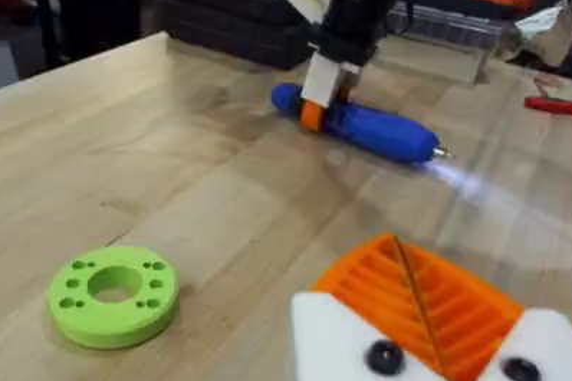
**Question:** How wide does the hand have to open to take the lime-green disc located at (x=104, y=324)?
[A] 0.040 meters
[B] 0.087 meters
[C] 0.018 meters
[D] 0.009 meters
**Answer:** [B]

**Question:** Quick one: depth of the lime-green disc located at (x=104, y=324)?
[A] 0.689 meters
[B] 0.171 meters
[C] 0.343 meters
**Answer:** [C]

